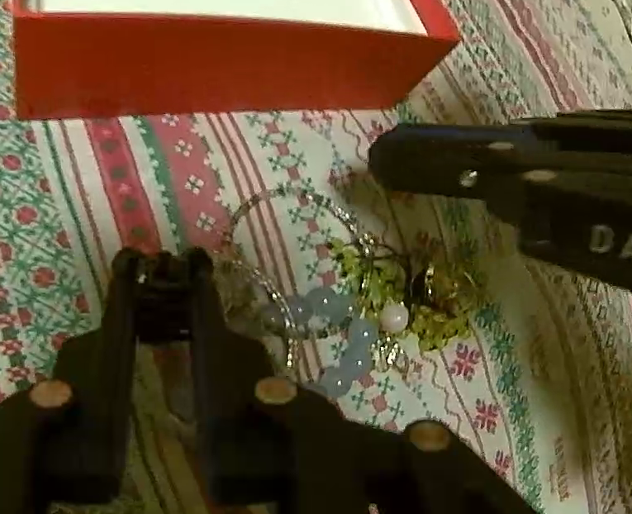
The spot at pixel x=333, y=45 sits 17.5 cm from the camera.
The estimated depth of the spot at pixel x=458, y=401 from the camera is 21.9 cm.
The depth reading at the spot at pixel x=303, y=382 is 18.6 cm.
